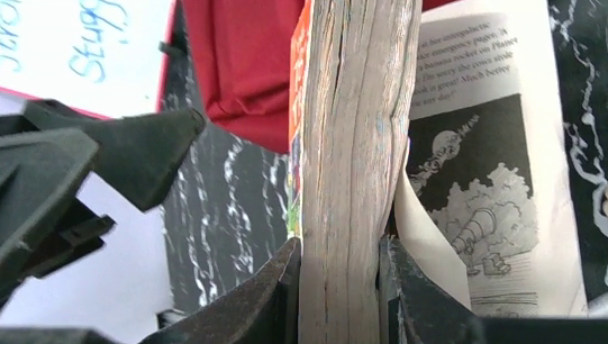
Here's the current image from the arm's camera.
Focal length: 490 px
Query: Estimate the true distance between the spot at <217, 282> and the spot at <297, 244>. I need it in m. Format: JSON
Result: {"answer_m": 0.604}
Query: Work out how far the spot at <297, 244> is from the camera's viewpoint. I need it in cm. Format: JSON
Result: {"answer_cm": 13.7}
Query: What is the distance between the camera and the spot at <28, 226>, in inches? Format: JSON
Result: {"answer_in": 8.5}
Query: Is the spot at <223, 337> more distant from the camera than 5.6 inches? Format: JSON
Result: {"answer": false}
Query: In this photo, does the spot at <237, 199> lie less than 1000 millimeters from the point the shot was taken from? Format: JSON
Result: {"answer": true}
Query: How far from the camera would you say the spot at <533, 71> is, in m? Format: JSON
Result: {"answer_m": 0.171}
